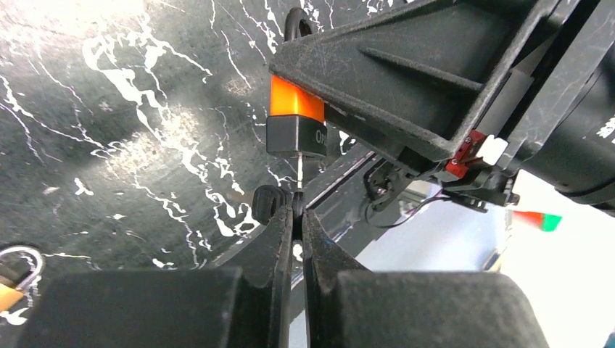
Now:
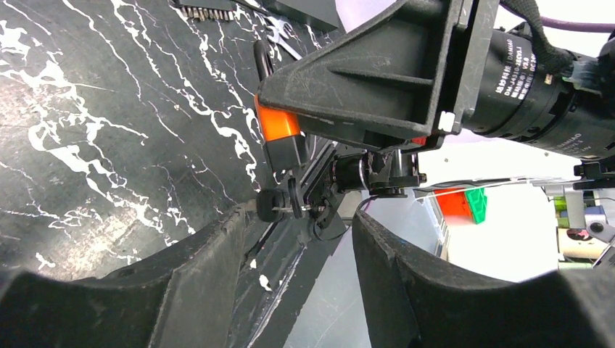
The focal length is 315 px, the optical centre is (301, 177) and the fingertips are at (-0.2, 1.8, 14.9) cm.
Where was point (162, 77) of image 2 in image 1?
[243, 3]
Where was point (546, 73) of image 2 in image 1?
out of view
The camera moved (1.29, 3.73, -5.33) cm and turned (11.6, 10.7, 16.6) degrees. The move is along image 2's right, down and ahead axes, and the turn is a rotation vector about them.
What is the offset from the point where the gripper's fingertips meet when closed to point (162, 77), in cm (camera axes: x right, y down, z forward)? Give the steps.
Same point in image 1: (243, 3)
Lens distortion: small
Corrected for the turn = (243, 3) rotated by (-11.6, -10.7, -16.6) degrees = (149, 101)
Parallax in y = 101 - 77 = 24 px
Pixels from centre = 101 - 177 = -76 px
Depth = (focal length * move down - pixels from centre * move ahead) / parallax = (315 * 3.73 - (-76) * (-5.33)) / 24 = (1174.95 - 405.08) / 24 = 769.87 / 24 = 32.1 cm
Right of the camera: about -14.4 cm
Down from the camera: about -10.3 cm
Offset = (right, down, depth) - fingertips = (-14.4, -10.3, 32.1) - (-0.2, 1.8, 14.9) = (-14.2, -12.1, 17.2) cm
If I closed now, would that point be between the fingertips? no
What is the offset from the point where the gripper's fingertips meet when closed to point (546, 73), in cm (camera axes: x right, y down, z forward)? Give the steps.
Same point in image 1: out of view, so can't triangulate
Estimated depth: about 16.2 cm
Right of the camera: about 12.8 cm
Down from the camera: about -5.4 cm
Offset = (right, down, depth) - fingertips = (12.8, -5.4, 16.2) - (-0.2, 1.8, 14.9) = (13.0, -7.2, 1.3) cm
If I closed now, would that point be between the fingertips? no
